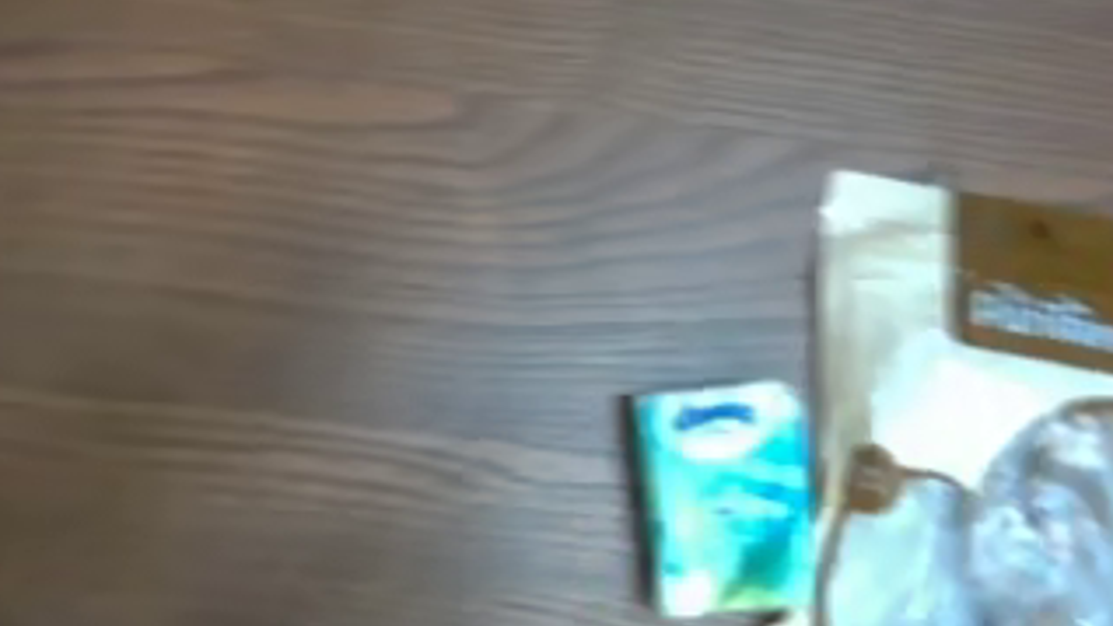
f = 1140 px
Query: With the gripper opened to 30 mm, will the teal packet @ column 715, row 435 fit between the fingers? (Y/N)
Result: N
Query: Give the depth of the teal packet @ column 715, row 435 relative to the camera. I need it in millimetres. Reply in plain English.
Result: From the lens, the teal packet @ column 715, row 435 is about 377 mm away.
